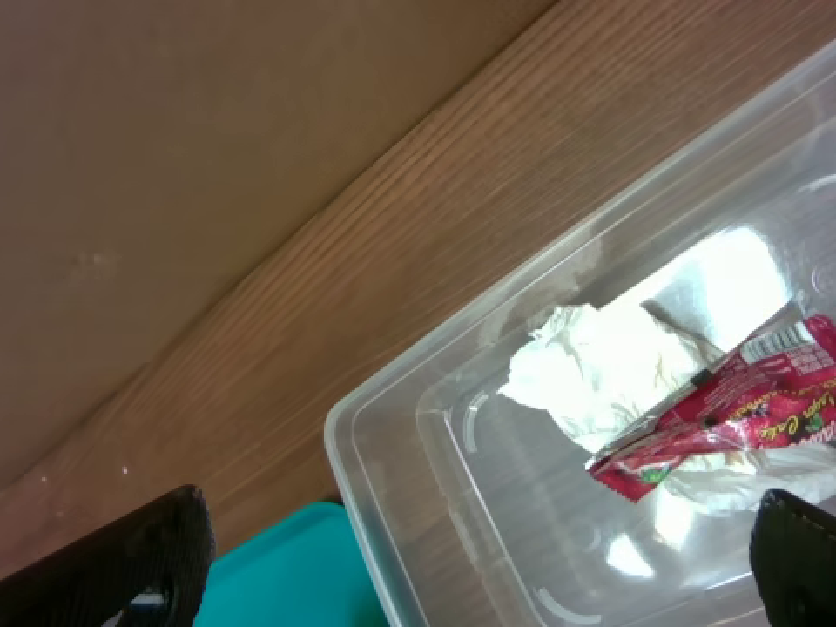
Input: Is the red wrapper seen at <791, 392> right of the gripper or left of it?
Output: right
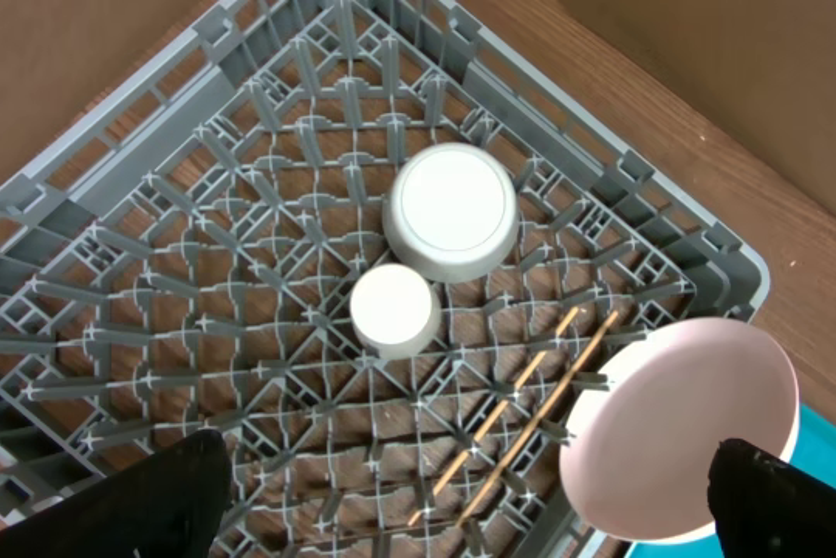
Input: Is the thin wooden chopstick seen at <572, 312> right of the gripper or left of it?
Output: right
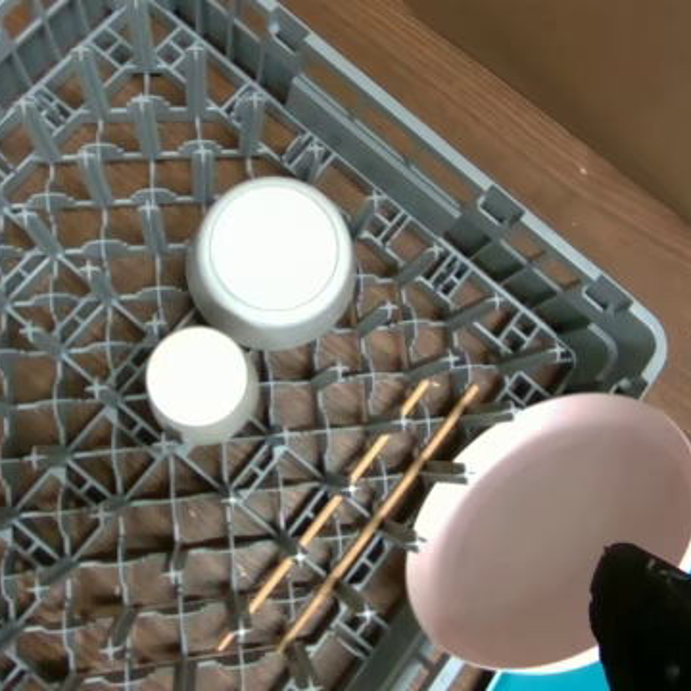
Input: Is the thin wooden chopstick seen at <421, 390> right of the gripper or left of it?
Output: right
